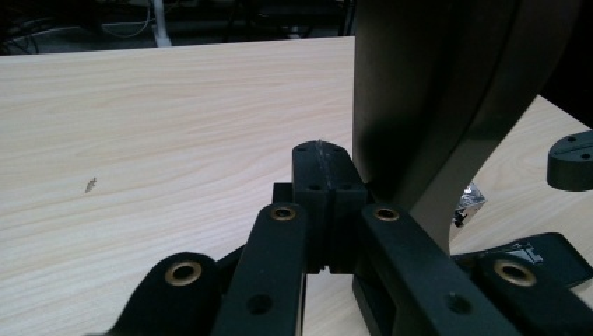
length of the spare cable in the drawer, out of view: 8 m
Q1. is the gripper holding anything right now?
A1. no, the jaws look closed with nothing clearly held between them.

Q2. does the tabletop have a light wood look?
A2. yes, it's a pale surface with a wood grain pattern.

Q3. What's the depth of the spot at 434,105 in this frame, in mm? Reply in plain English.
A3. 73 mm or so.

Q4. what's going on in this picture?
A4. a black robot gripper is over a light wood-look table, with a big dark curved object close by and a few other dark things on the right.

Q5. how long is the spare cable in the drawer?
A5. 8 m

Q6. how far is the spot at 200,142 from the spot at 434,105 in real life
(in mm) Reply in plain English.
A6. 269 mm

